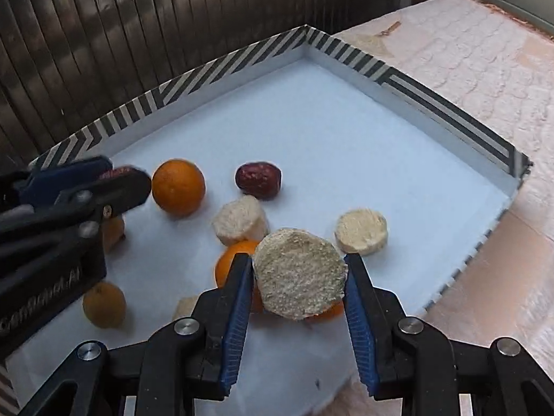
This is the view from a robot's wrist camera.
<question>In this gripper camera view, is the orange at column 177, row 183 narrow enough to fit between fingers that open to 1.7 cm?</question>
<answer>no</answer>
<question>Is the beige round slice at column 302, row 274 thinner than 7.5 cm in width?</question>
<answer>yes</answer>
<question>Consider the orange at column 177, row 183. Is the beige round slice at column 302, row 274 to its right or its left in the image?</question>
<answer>right</answer>
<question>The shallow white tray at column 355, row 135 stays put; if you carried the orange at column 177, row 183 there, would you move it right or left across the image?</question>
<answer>right</answer>
